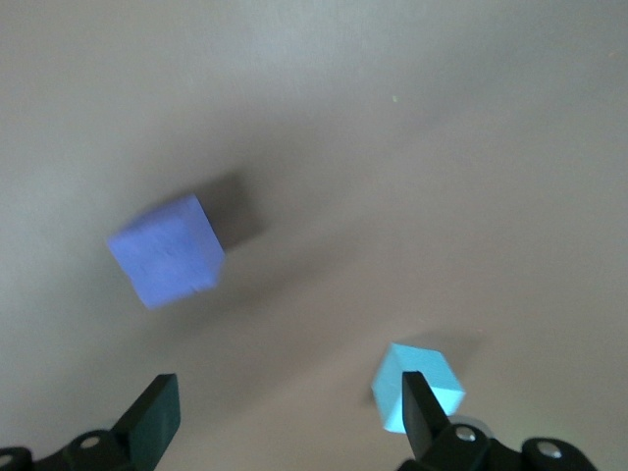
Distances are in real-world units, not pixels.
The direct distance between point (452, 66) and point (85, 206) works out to 32.1 centimetres.
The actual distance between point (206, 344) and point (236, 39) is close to 27.8 centimetres.
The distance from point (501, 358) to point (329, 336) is 20.0 centimetres.
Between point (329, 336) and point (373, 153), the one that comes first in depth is point (373, 153).
